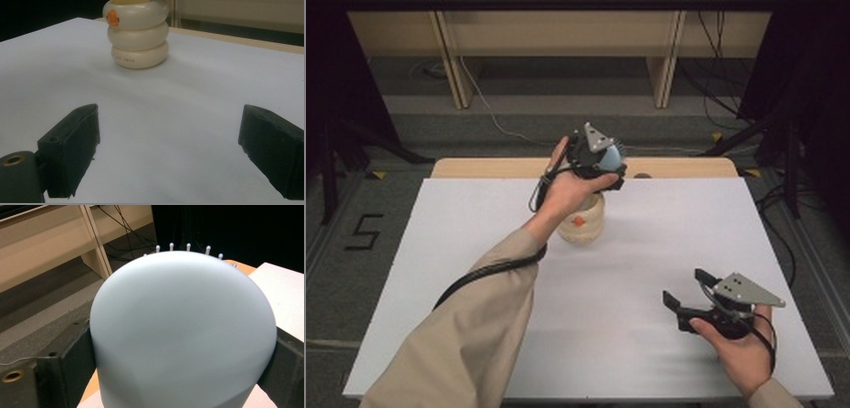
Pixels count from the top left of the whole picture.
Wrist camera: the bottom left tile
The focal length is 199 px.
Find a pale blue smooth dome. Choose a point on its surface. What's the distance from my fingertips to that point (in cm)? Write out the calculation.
Where the fingertips would meet: at (169, 328), depth ≈ 11.4 cm
Pale blue smooth dome: at (183, 338), depth ≈ 7.4 cm
Forward = object depth - fingertip depth = 7.4 - 11.4 = -4.0 cm
Right of the fingertips ≈ 0.2 cm
Down from the fingertips ≈ 0.1 cm
Total distance = sqrt(forward^2 + right^2 + down^2) = sqrt((-4.0)^2 + 0.2^2 + 0.1^2) = 4.0 cm
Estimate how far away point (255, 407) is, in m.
0.23
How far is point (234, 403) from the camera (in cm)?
8.3
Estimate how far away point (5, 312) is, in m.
1.69
